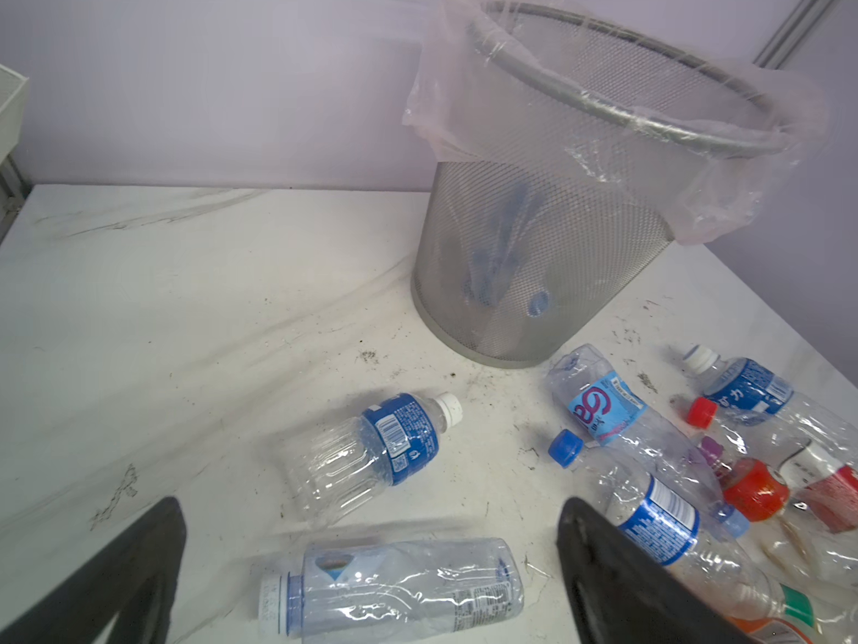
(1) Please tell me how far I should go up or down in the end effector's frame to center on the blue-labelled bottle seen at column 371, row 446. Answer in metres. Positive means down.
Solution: 0.151
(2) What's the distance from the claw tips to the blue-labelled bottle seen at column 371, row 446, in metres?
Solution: 0.228
